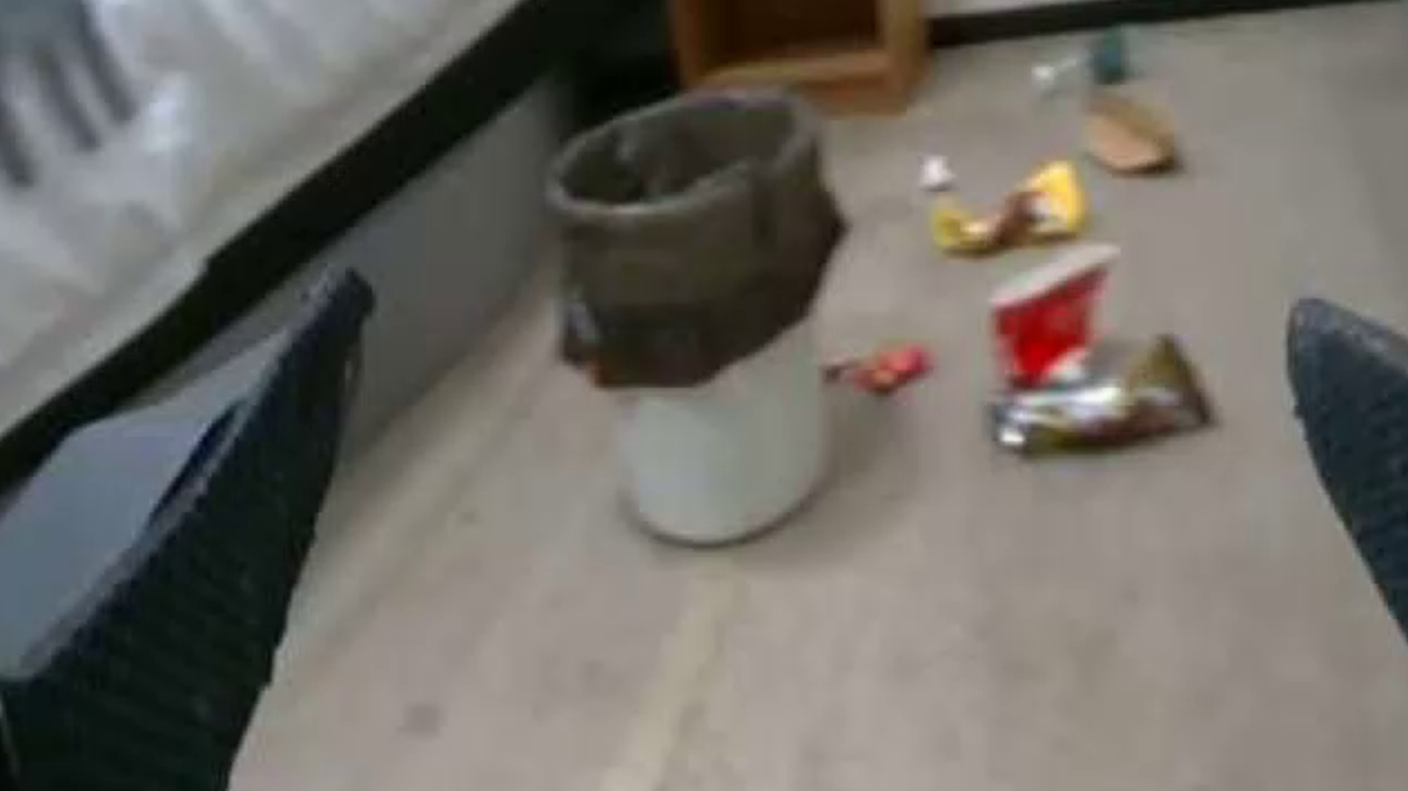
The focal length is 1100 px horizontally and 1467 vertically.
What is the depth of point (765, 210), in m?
0.904
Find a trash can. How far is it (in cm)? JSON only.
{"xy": [698, 215], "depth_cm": 88.2}
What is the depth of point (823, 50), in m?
2.034
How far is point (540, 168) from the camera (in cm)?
175.2
